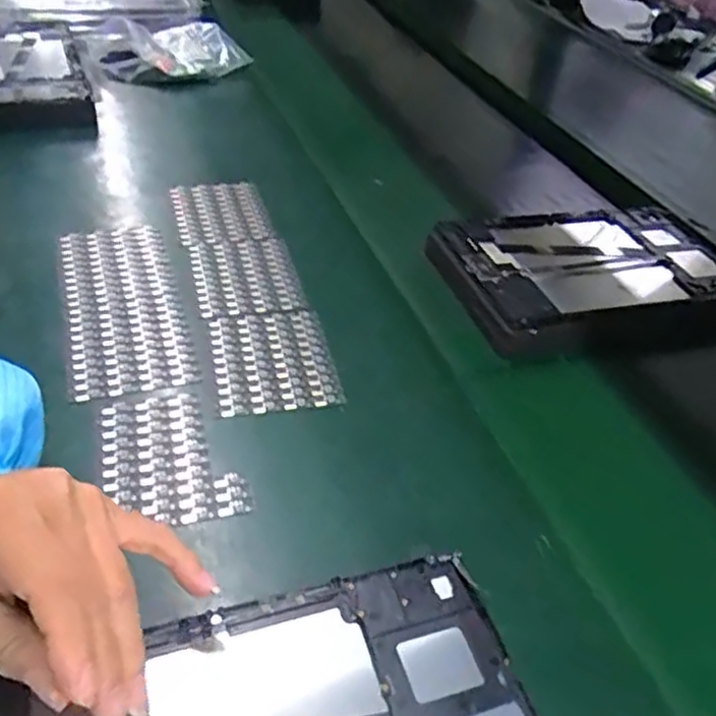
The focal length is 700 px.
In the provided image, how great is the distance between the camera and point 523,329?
0.508m

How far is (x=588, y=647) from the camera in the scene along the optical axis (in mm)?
350

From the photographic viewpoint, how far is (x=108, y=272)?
54.3 centimetres

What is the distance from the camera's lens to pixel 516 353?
514 millimetres

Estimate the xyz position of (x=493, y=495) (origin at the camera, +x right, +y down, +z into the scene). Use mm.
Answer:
(81, 82, 419)

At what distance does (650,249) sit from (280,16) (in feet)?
2.797

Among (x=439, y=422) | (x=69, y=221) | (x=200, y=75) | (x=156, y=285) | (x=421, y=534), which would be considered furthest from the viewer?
(x=200, y=75)

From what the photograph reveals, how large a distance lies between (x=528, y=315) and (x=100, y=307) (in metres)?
0.315

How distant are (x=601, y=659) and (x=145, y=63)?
0.775 meters

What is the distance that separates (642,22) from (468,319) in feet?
3.236

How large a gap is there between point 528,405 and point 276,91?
54.9 cm

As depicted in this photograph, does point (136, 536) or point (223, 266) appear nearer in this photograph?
point (136, 536)

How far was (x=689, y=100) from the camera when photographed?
1060 mm

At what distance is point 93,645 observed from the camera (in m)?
0.248

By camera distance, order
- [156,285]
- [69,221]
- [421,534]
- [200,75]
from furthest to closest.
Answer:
[200,75], [69,221], [156,285], [421,534]

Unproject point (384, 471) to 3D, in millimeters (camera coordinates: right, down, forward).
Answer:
(16, 69, 428)

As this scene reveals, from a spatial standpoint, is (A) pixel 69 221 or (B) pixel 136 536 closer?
(B) pixel 136 536

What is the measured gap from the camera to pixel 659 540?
0.397 m

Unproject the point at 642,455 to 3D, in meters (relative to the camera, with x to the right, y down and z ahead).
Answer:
(0.183, 0.063, 0.451)

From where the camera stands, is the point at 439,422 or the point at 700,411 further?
the point at 700,411

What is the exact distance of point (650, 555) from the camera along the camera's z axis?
0.388 m

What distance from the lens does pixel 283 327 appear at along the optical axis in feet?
1.663

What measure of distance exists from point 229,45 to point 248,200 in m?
0.336
